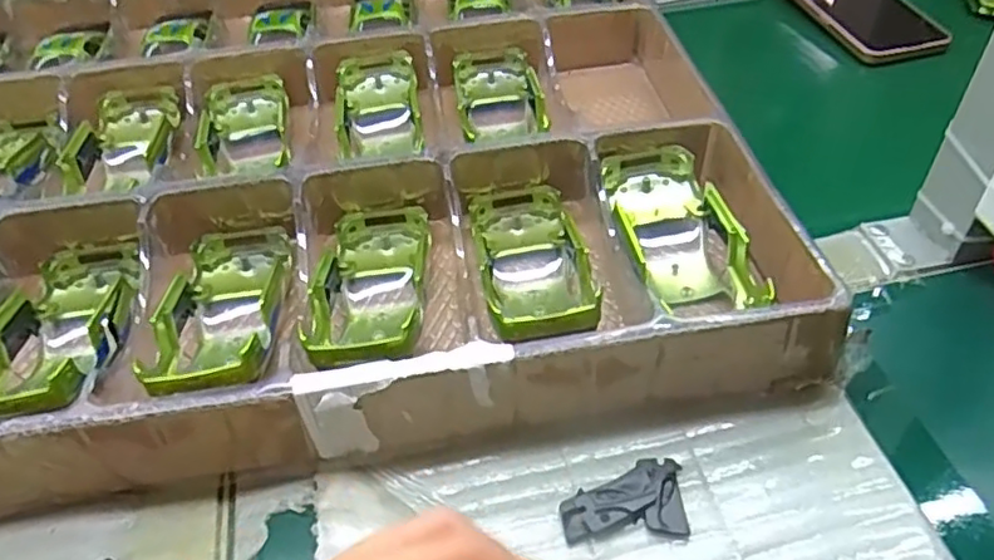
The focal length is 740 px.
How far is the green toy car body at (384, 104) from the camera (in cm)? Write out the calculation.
Edge pixels: (379, 54), (379, 157)
Physical size ≈ 6.9 cm
Size in the image = 157 - 54 = 103 px
Depth = focal length * physical size / size in the image = 740 * 6.9 / 103 = 49.6 cm
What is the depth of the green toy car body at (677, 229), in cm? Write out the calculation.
Edge pixels: (651, 149), (741, 310)
Physical size ≈ 9.7 cm
Size in the image = sqrt((741 - 651)^2 + (310 - 149)^2) = 184 px
Depth = focal length * physical size / size in the image = 740 * 9.7 / 184 = 39.0 cm
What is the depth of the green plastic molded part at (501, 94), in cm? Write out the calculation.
Edge pixels: (485, 52), (500, 140)
Physical size ≈ 6.1 cm
Size in the image = sqrt((500 - 485)^2 + (140 - 52)^2) = 89 px
Depth = focal length * physical size / size in the image = 740 * 6.1 / 89 = 50.7 cm
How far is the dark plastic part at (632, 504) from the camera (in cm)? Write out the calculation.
Edge pixels: (558, 507), (682, 499)
Physical size ≈ 5.1 cm
Size in the image = sqrt((682 - 558)^2 + (507 - 499)^2) = 124 px
Depth = focal length * physical size / size in the image = 740 * 5.1 / 124 = 30.4 cm
